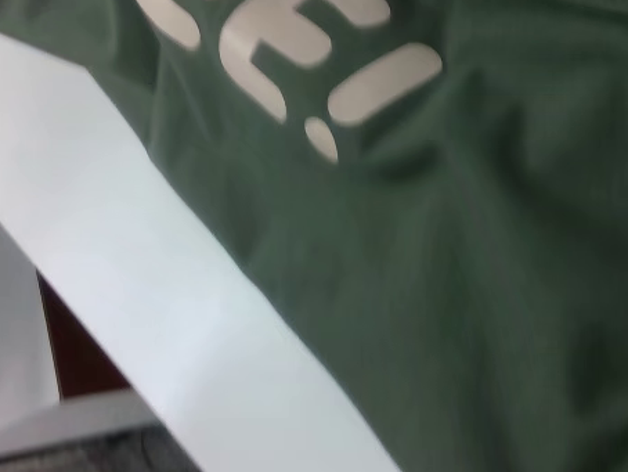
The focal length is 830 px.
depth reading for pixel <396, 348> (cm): 24.7
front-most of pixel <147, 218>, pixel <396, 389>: pixel <396, 389>
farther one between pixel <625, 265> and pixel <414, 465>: pixel <414, 465>
